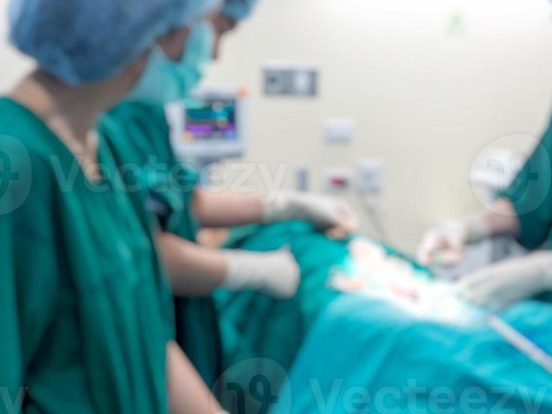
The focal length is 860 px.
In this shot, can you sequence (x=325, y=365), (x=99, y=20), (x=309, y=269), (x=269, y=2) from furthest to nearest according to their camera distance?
(x=269, y=2) > (x=309, y=269) > (x=325, y=365) > (x=99, y=20)

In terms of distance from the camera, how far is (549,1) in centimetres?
435

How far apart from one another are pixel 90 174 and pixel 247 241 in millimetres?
1375

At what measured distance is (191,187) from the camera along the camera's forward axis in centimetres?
221

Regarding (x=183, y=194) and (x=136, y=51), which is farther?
(x=183, y=194)

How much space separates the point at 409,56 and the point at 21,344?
3227 millimetres

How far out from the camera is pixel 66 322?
1.12 meters

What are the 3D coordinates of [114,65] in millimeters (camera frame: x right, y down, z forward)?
(-217, -191, 1181)

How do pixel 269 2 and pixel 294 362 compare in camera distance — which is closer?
pixel 294 362

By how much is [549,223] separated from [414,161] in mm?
1633

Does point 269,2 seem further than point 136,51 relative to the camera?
Yes

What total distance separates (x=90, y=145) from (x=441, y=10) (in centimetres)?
310

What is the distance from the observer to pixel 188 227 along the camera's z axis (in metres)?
2.15

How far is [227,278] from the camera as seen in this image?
215 centimetres

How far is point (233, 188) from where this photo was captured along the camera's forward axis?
12.3 ft

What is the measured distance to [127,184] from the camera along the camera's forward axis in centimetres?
133

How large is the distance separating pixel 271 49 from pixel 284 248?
151 cm

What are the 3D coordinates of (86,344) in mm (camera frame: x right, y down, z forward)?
(-242, 176, 1121)

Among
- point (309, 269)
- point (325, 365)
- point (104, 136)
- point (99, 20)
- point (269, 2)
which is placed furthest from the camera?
point (269, 2)

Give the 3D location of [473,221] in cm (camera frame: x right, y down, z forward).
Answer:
(63, 4, 272)

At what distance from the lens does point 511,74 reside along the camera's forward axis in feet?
14.0

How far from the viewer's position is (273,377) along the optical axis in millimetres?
2303

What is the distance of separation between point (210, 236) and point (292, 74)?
4.16ft
